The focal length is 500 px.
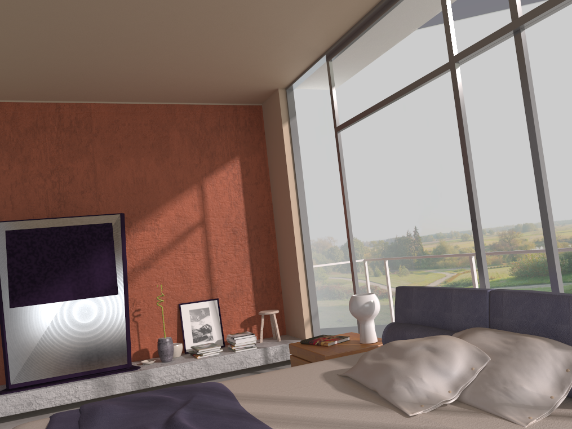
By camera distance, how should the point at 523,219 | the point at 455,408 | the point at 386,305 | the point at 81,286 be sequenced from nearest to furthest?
the point at 455,408 < the point at 81,286 < the point at 523,219 < the point at 386,305

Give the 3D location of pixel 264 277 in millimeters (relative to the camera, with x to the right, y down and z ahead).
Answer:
(-268, 761, 6080)

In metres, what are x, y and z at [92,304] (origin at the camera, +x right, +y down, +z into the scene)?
(-1.90, 0.89, 4.91)

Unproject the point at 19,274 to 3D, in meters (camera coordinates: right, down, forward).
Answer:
(-2.52, 0.56, 4.72)

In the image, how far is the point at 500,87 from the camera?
20.9m

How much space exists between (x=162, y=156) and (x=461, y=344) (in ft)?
14.3

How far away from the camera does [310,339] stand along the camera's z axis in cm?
379

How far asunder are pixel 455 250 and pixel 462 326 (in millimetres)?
19456

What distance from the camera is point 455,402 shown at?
208 cm

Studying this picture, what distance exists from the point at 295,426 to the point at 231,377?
11.6 ft

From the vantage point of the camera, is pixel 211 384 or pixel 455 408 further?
pixel 211 384

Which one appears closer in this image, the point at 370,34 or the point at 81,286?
the point at 370,34

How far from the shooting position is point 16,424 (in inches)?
176

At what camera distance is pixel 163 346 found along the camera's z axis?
5154mm

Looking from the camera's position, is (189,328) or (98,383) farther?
(189,328)

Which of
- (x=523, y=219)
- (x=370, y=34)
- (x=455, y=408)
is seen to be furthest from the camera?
(x=523, y=219)

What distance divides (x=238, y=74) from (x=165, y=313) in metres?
2.73

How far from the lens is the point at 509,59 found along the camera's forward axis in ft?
68.3

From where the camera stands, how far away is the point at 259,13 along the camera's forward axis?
13.0 feet

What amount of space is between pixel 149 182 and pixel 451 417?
4.51 m

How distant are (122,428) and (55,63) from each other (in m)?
3.52

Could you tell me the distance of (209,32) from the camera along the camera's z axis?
13.7ft

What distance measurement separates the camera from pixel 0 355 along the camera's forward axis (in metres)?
4.96
